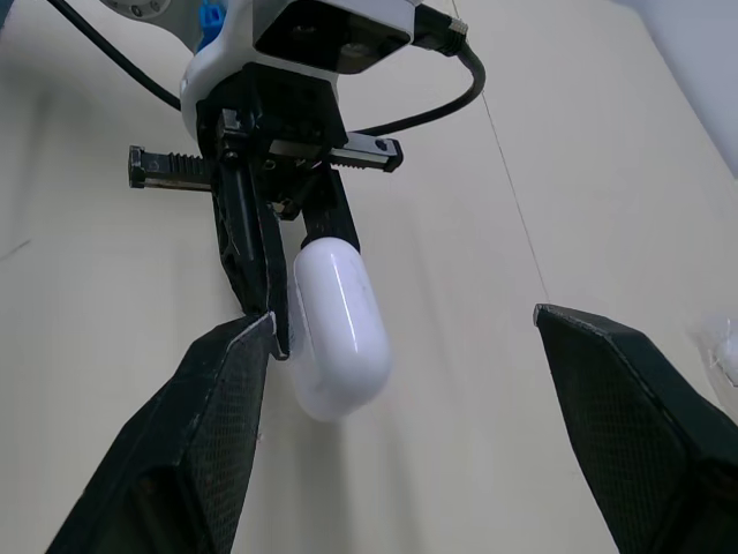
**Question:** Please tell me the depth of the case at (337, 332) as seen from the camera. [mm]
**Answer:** 119 millimetres

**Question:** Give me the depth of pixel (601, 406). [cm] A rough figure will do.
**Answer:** 8 centimetres

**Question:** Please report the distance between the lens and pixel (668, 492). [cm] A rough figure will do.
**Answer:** 6 centimetres

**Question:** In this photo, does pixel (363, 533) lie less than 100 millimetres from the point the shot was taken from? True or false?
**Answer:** False

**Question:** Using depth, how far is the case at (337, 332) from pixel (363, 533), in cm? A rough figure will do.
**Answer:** 16 centimetres

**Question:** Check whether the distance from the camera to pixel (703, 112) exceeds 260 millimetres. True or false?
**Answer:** True

